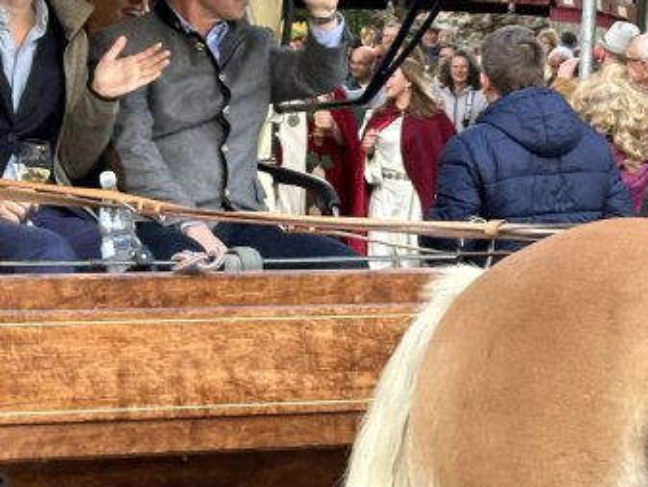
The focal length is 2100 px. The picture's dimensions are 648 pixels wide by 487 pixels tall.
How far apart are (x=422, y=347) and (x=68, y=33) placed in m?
2.06

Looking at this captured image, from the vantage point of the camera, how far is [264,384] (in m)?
4.19

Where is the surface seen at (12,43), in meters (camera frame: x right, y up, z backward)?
(-0.80, 0.51, -5.36)

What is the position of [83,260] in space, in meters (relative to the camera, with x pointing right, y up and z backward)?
(-0.53, -0.04, -4.59)

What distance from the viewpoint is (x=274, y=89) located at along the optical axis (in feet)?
20.0

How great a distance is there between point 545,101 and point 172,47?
1433 mm

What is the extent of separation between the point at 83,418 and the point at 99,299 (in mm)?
250

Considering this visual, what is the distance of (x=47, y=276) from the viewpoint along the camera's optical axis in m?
4.09

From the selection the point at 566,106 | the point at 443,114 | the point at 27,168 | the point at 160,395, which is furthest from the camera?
the point at 443,114

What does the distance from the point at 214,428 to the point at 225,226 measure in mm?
1396

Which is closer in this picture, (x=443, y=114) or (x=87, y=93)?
(x=87, y=93)

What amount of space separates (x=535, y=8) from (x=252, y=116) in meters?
11.1

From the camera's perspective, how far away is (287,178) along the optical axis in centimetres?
626

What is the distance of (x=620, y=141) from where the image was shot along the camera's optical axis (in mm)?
7376

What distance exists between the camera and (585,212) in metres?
6.51

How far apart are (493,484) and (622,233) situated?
19.4 inches

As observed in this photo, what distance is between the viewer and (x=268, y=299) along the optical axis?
4.24 metres

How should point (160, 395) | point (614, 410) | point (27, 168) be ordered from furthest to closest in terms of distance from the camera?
point (27, 168)
point (160, 395)
point (614, 410)

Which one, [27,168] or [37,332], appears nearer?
[37,332]

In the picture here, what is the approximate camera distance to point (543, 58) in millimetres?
7207

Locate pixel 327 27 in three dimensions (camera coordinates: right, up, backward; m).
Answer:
(0.01, 0.61, -5.89)

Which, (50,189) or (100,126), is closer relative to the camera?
(50,189)

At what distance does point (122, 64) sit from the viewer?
202 inches
